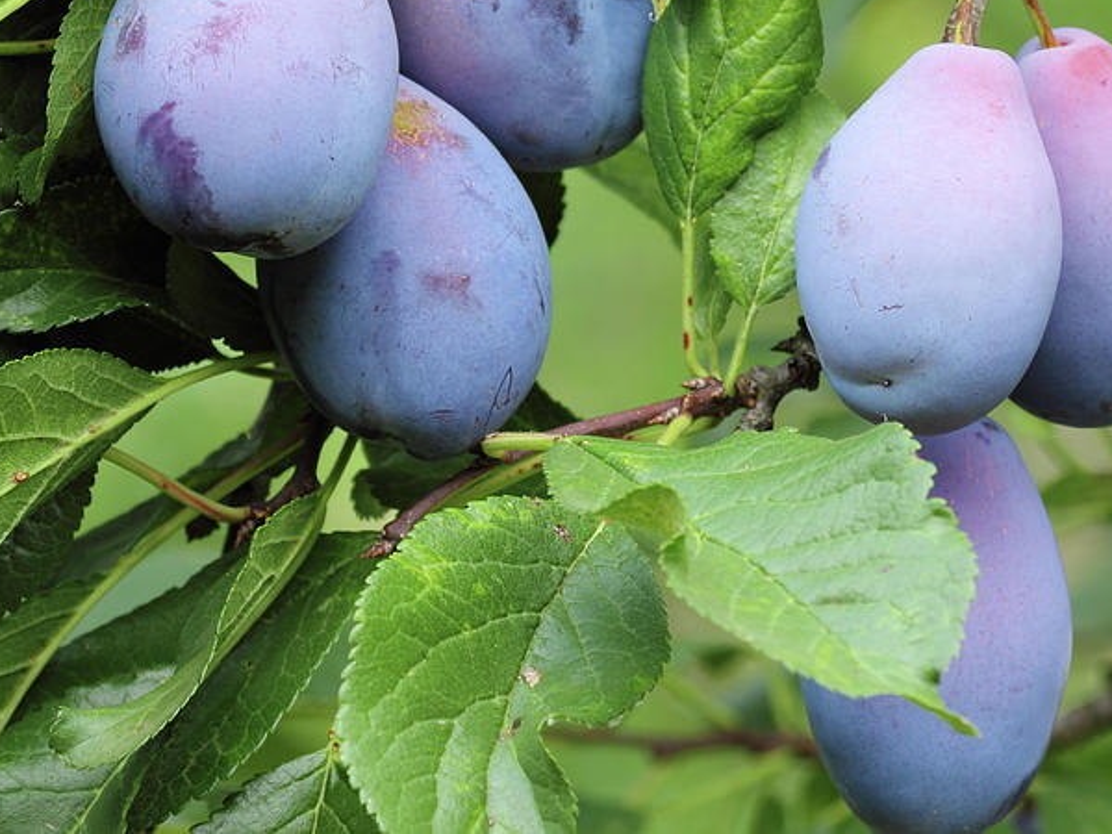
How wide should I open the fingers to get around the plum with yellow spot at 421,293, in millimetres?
37 mm.

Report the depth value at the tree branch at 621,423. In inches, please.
13.7 in.

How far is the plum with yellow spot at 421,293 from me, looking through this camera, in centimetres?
33.3 cm.

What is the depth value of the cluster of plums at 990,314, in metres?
0.316 m.

